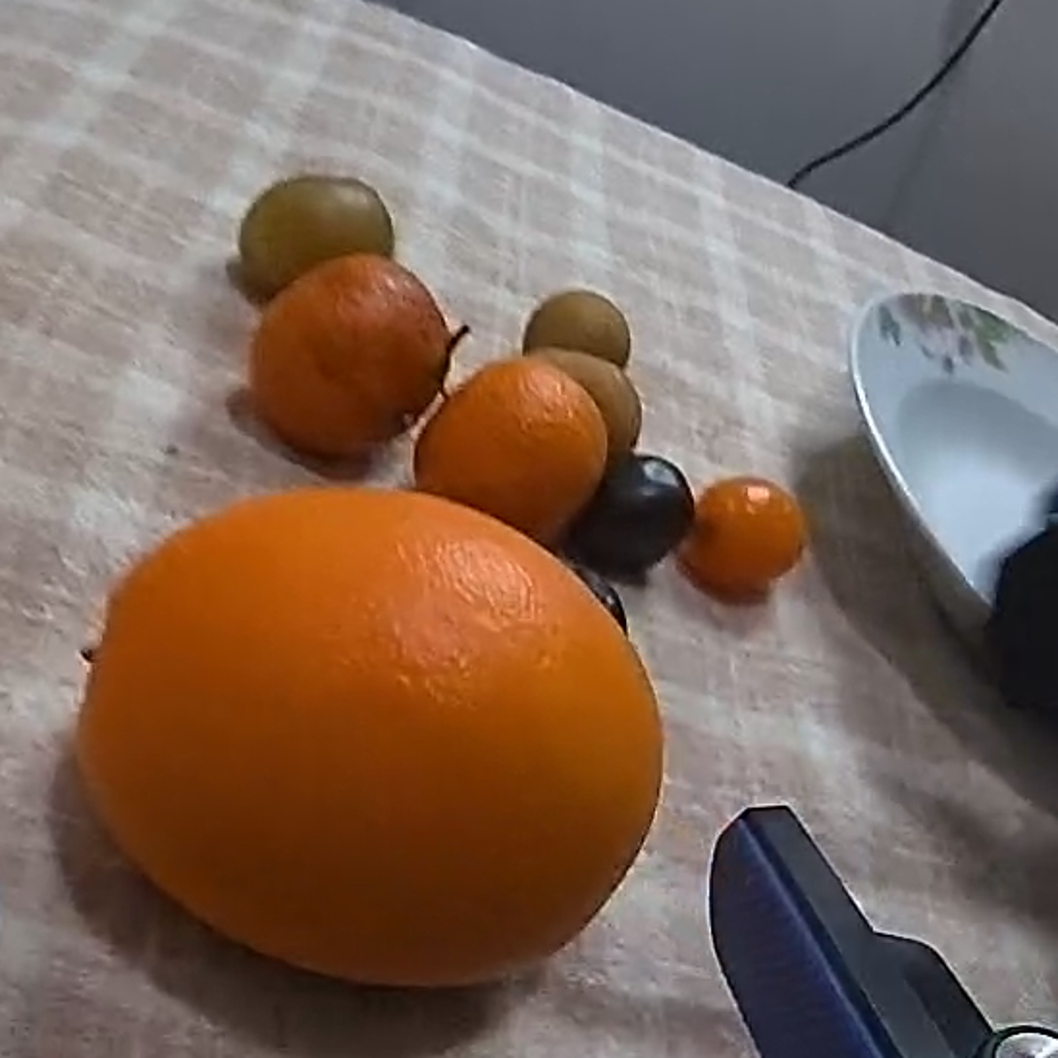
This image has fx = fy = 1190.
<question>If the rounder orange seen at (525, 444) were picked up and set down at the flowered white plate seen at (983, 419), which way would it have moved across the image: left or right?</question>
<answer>right</answer>
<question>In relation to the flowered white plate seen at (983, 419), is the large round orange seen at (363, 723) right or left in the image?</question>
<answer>left</answer>
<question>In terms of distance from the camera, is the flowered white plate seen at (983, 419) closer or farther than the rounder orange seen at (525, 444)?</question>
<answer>farther</answer>
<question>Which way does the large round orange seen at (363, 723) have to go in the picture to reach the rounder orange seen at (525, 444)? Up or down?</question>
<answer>up</answer>
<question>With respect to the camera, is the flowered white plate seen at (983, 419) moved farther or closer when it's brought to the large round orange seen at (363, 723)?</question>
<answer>closer</answer>
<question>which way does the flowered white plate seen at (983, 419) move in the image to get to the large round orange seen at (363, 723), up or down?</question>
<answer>down</answer>
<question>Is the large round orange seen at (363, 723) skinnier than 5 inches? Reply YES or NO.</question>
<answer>YES</answer>
